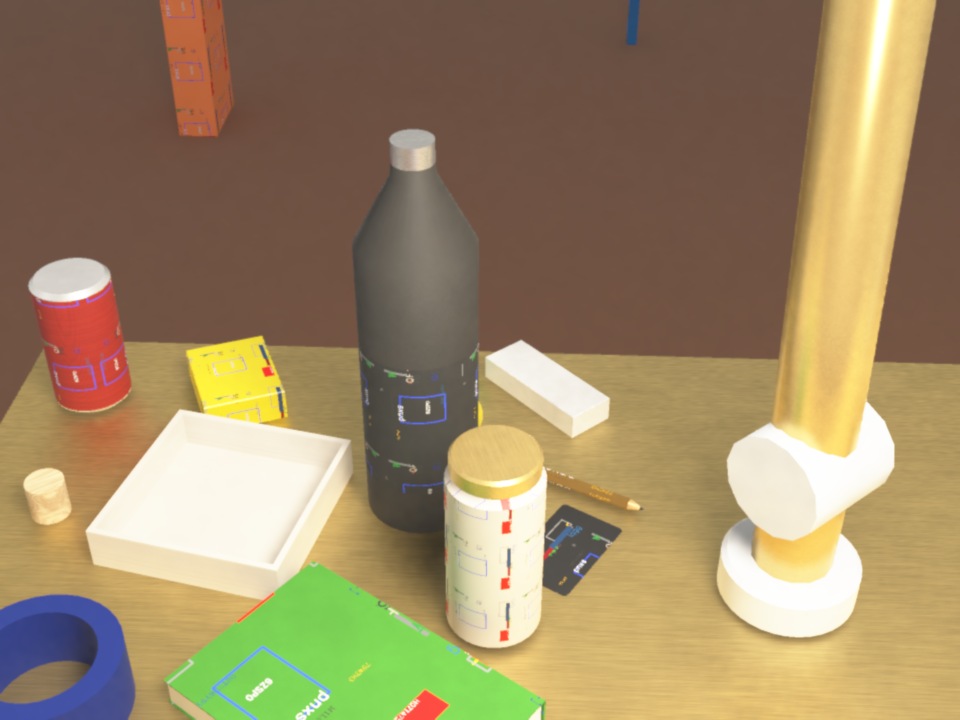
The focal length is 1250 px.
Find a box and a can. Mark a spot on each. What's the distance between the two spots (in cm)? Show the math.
Box: at (237, 381), depth ≈ 107.6 cm
Can: at (81, 334), depth ≈ 103.6 cm
Offset in the image plane ≈ 12.8 cm
Depth offset = 107.6 − 103.6 = 4.0 cm
Total distance = √(offset in the image plane² + depth offset²) = √(12.8² + 4.0²) = 13.4 cm
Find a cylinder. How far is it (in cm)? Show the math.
Position in the image: (47, 496)
Opposite edges: (40, 470), (54, 523)
Size in the image = √((54 − 40)² + (523 − 470)²) = 55 px
True size ≈ 4.2 cm
Distance from the camera = focal length × true size ÷ size in the image = 1250 × 4.2 ÷ 55 = 95.5 cm
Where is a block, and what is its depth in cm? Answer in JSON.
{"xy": [547, 388], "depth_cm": 107.9}
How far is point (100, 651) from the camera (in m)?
0.802
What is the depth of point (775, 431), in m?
0.816
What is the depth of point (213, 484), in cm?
100.4
